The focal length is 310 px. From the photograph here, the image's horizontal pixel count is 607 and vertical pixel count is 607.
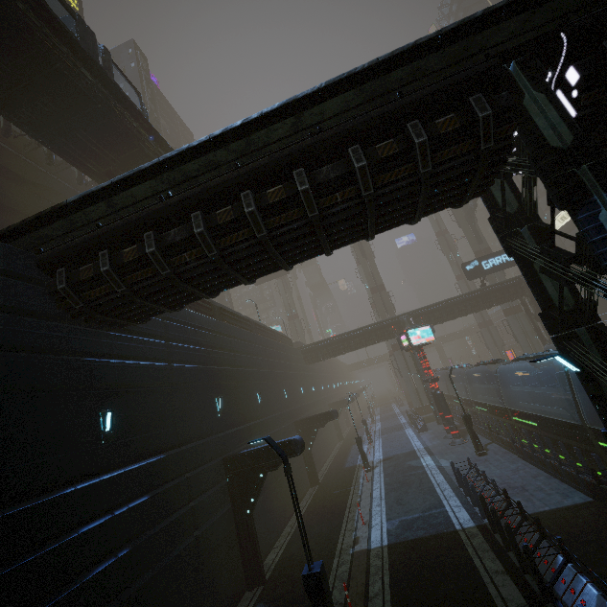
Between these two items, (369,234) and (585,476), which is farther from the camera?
(585,476)

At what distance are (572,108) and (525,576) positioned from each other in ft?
39.6

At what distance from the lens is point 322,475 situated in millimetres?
26206

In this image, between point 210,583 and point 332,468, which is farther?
point 332,468

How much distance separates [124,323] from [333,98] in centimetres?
863

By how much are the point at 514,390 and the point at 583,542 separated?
12.6 metres

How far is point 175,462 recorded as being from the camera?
10.7 meters

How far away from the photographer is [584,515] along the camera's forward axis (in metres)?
10.6

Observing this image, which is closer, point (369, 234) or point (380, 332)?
point (369, 234)

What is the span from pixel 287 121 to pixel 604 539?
14.8m

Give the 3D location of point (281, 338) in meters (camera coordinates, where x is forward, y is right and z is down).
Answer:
(32.13, -2.30, 3.59)

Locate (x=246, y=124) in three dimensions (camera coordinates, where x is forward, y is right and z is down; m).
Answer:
(6.62, -1.22, -3.88)

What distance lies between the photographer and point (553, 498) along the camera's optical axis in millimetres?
12240

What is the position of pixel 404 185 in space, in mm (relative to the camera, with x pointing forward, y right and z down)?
(7216, 2371, -2779)

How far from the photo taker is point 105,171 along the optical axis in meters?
19.2

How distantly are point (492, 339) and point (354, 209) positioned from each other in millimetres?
53369

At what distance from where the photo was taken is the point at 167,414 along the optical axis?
1141cm

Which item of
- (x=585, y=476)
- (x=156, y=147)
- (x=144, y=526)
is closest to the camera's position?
(x=144, y=526)

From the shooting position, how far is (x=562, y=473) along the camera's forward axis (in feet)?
42.7

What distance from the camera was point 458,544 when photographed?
11104mm

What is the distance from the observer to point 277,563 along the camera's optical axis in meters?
13.6

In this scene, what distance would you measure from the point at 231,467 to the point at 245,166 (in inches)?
478

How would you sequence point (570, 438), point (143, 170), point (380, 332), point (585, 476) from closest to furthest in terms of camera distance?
point (143, 170) → point (585, 476) → point (570, 438) → point (380, 332)
